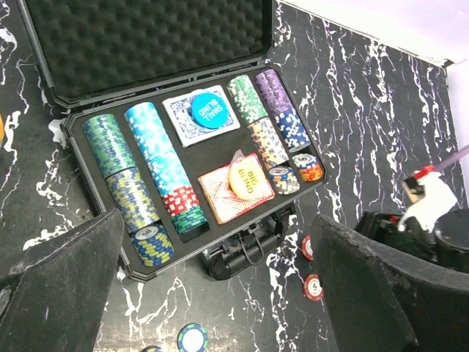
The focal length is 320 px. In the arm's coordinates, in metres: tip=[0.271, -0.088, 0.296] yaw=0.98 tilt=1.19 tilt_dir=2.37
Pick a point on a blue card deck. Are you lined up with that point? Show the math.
Blue card deck: pixel (182, 115)
Going straight down, the gripper lands at: (130, 246)
Error right in the image ≈ 0.051 m
Error up in the image ≈ 0.165 m
Image right, in the arm's axes = (cos(yaw), sin(yaw)) = (cos(0.98), sin(0.98)) = (0.557, 0.830)
Image up, in the arm's axes = (-sin(yaw), cos(yaw)) = (-0.830, 0.557)
Move = error right · image right + error up · image up = 0.051 · (0.557, 0.830) + 0.165 · (-0.830, 0.557) = (-0.109, 0.134) m
New position = tip + move = (0.271, -0.088) + (-0.109, 0.134) = (0.162, 0.046) m
Distance to move = √((-0.109)² + 0.134²) = 0.173 m
Lined up (within 0.02 m)? 0.173 ≥ 0.02, so no
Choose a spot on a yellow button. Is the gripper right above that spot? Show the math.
Yellow button: pixel (244, 180)
Going straight down, the gripper lands at: (130, 246)
Error right in the image ≈ 0.130 m
Error up in the image ≈ 0.085 m
Image right, in the arm's axes = (cos(yaw), sin(yaw)) = (cos(0.98), sin(0.98)) = (0.557, 0.830)
Image up, in the arm's axes = (-sin(yaw), cos(yaw)) = (-0.830, 0.557)
Move = error right · image right + error up · image up = 0.130 · (0.557, 0.830) + 0.085 · (-0.830, 0.557) = (0.002, 0.155) m
New position = tip + move = (0.271, -0.088) + (0.002, 0.155) = (0.273, 0.067) m
Distance to move = √(0.002² + 0.155²) = 0.155 m
Lined up (within 0.02 m)? 0.155 ≥ 0.02, so no
